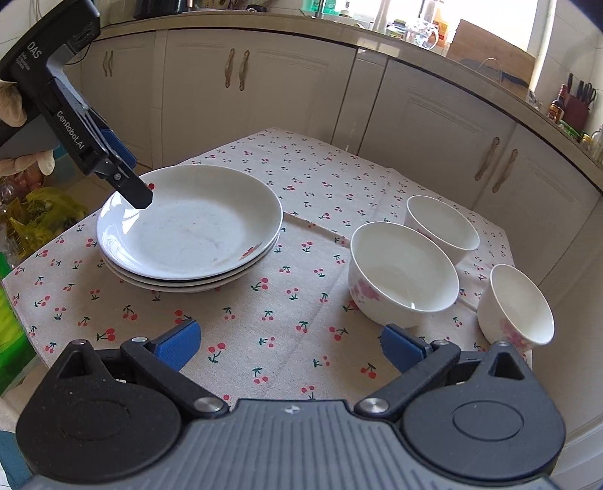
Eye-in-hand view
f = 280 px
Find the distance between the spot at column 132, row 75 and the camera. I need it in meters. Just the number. 0.927
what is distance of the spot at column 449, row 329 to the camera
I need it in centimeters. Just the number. 25.8
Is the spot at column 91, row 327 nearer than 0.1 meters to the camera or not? no
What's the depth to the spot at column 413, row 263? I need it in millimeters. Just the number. 272
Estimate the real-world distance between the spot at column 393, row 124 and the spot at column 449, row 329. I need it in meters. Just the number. 0.621
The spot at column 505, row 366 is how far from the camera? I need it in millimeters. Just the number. 68
